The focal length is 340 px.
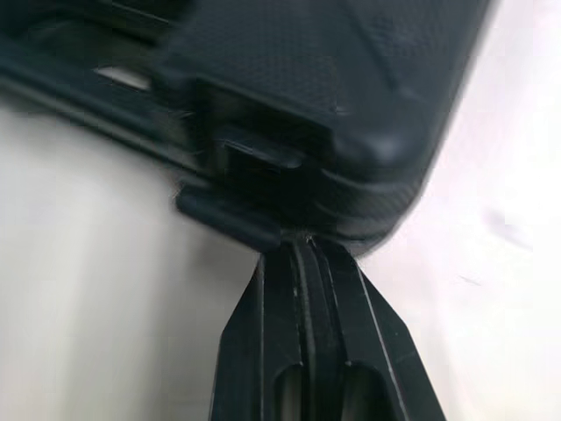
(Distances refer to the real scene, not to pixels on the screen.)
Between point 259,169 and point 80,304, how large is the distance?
0.266ft

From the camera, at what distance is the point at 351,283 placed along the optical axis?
6.8 cm

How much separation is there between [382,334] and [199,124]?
2.06 inches

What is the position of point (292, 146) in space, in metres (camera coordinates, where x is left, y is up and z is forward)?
(-0.002, 0.012, 0.061)

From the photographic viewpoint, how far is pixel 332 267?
72 millimetres

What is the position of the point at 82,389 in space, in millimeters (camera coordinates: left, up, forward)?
(57, -52, 99)

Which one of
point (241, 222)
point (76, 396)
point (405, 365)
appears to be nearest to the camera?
point (405, 365)

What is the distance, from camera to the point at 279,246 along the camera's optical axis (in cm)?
7.8

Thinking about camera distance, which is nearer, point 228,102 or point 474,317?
point 228,102

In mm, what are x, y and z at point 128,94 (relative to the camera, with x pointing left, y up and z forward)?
(39, 31, 89)

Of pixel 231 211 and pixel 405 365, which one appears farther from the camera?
pixel 231 211

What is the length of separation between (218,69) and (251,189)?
2.7 centimetres

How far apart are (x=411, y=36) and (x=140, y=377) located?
10.9 cm

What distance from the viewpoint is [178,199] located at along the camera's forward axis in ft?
0.273

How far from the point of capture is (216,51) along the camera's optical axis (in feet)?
0.203

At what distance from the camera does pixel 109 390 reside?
9.8 centimetres

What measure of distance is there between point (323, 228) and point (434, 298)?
46mm

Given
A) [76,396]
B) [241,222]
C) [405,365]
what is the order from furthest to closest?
[76,396], [241,222], [405,365]

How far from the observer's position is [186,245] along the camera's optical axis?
11.1 cm

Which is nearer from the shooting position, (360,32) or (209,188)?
(360,32)

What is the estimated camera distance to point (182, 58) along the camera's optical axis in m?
0.062

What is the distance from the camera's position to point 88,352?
0.339 ft

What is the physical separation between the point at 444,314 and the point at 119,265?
10.1 cm
